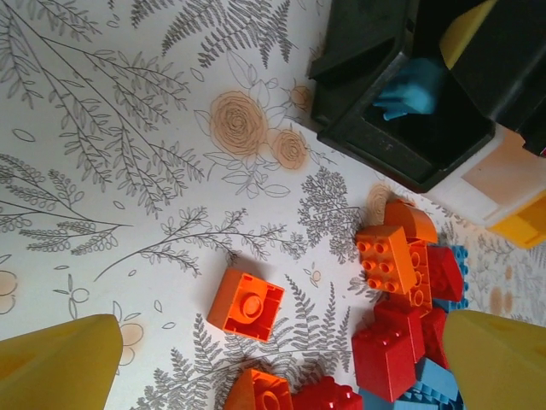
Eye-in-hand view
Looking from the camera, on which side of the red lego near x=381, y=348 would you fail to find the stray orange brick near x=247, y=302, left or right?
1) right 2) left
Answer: 1) right
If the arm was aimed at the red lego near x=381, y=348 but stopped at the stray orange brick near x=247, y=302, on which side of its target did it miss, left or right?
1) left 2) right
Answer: 1) left
